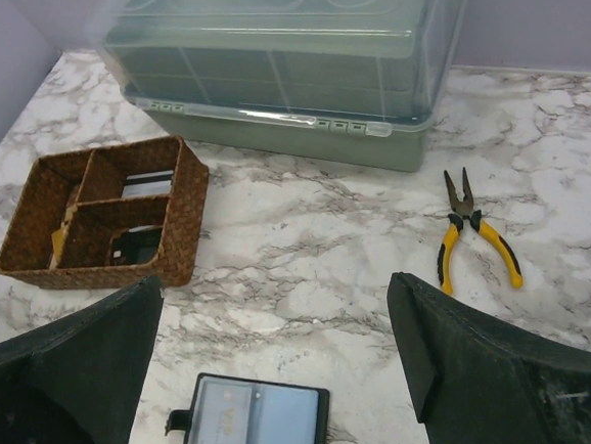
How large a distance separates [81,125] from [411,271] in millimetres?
648

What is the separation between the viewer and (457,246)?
457 millimetres

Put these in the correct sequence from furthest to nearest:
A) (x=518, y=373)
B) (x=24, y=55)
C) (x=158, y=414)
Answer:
(x=24, y=55) → (x=158, y=414) → (x=518, y=373)

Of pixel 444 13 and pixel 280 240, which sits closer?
pixel 444 13

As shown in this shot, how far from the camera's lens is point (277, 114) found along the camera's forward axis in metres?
0.465

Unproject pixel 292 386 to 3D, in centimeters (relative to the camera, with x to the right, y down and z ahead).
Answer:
(-0.3, 18.0, 43.5)

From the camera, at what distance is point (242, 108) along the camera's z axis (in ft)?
1.589

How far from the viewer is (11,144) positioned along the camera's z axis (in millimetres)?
777

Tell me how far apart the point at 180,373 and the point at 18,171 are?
1.739 ft

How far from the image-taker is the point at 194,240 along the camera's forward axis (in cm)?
54.1

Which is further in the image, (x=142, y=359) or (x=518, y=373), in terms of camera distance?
(x=142, y=359)

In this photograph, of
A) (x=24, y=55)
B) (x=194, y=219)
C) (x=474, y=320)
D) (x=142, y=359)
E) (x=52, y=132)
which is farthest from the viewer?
(x=24, y=55)

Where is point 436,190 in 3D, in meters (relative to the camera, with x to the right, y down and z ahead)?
(0.173, -0.038, 0.494)

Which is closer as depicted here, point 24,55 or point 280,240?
point 280,240

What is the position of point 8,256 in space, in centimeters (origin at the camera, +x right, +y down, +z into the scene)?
(-39.8, 4.8, 54.6)

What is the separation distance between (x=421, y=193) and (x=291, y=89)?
0.667 ft

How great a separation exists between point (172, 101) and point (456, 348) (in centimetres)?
50.6

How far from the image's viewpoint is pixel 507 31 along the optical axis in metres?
0.507

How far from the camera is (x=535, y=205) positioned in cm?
45.5

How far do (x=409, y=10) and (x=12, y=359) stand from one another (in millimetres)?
379

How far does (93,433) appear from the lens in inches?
3.81

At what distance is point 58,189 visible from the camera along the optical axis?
2.094 ft

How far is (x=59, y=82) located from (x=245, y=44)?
0.623 meters
